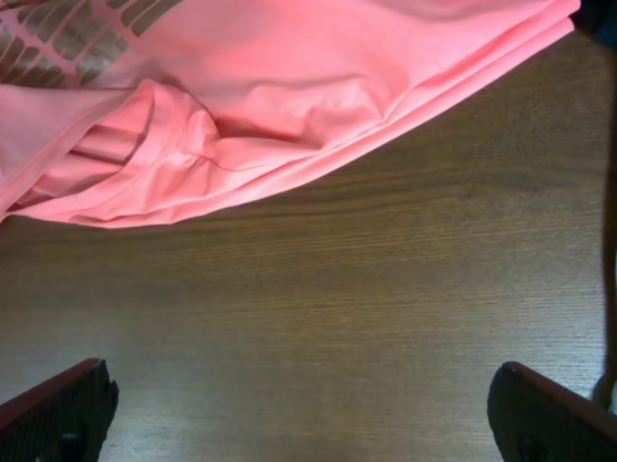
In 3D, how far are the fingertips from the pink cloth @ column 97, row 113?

28.2 centimetres from the fingertips.

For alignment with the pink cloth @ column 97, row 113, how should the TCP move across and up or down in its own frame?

It's 15.0 centimetres left and 2.3 centimetres up.

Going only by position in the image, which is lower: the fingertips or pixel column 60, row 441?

Pixel column 60, row 441 is lower in the image.

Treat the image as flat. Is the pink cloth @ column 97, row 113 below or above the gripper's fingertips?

In the image, the pink cloth @ column 97, row 113 is above the gripper's fingertips.

